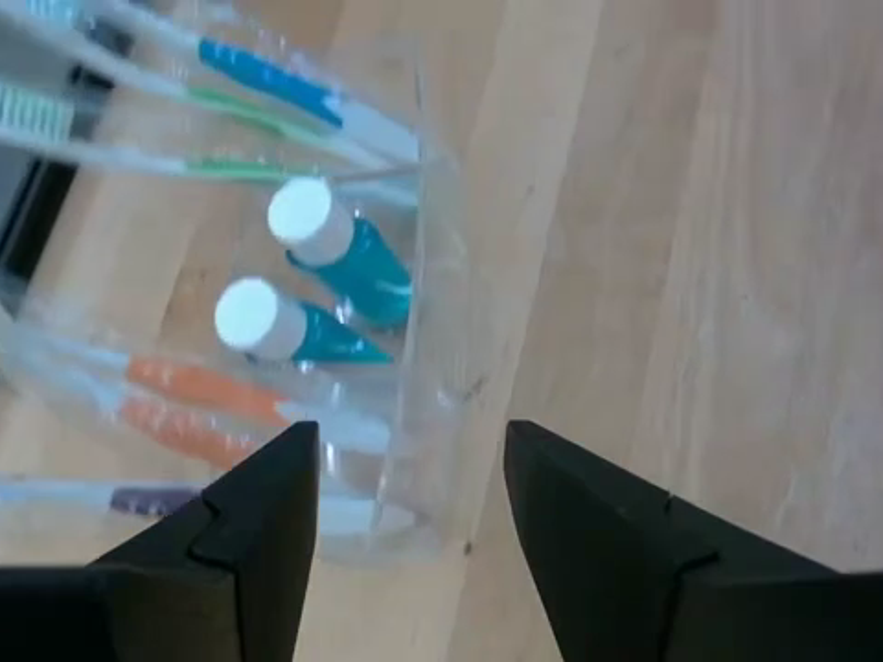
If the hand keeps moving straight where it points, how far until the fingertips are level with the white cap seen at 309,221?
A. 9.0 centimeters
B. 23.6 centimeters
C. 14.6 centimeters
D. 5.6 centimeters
A.
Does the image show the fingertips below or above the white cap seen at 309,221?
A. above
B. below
B.
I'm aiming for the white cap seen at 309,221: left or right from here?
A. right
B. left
B.
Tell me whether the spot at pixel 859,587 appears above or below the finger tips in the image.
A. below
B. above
A.
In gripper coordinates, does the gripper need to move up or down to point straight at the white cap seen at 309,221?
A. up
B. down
A.
